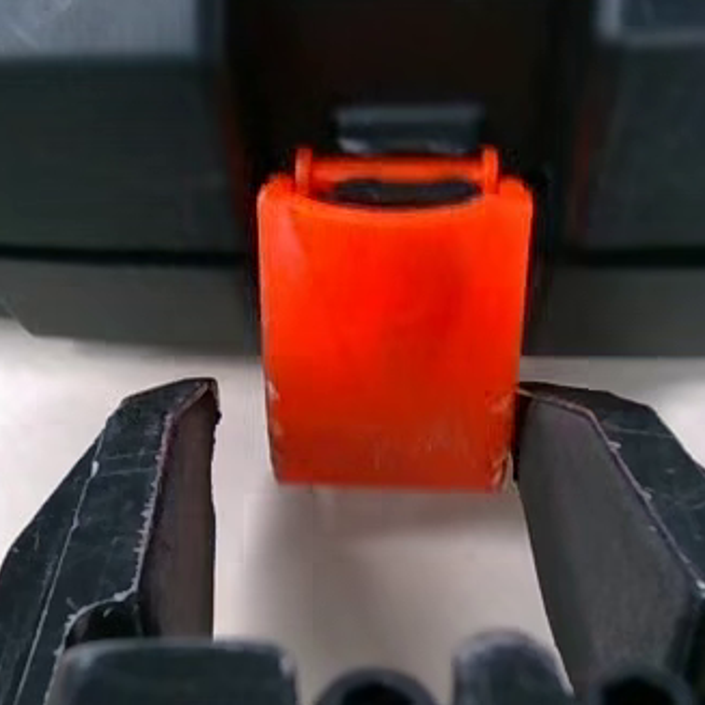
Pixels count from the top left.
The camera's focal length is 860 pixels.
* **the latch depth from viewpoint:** 92mm
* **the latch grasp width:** 28mm
